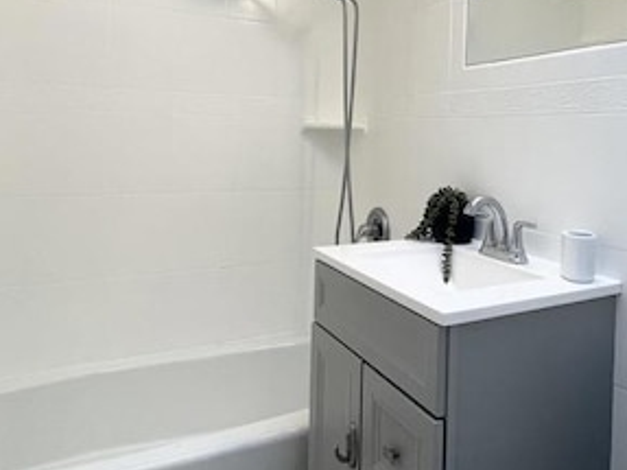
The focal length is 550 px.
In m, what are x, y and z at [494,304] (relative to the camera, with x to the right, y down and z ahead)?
(0.33, 0.12, 0.96)

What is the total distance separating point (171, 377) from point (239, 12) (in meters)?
1.36

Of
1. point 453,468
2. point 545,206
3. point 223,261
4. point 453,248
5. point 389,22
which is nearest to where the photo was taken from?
point 453,468

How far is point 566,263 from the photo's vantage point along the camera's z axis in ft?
3.59

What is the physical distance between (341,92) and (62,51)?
0.98 metres

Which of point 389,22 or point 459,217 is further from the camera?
point 389,22

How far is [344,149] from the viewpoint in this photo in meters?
2.30

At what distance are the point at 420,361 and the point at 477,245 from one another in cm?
55

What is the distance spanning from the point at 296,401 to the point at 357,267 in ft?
4.00

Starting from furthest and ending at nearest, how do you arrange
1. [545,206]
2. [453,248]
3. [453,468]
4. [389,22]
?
1. [389,22]
2. [453,248]
3. [545,206]
4. [453,468]

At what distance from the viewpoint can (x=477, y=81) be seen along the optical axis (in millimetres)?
1447

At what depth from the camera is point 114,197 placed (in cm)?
209

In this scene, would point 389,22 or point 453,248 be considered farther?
point 389,22

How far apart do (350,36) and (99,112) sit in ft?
3.13

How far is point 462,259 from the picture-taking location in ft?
4.60

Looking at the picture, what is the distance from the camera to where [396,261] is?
141cm

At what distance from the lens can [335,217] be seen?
93.2 inches

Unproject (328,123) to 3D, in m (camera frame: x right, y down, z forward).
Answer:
(0.08, -0.46, 2.23)

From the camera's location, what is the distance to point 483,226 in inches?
57.4

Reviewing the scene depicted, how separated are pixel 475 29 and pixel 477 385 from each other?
98 centimetres

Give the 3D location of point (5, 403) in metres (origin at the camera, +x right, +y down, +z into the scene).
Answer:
(-0.91, 0.49, 2.04)

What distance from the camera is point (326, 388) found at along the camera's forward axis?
1.46m
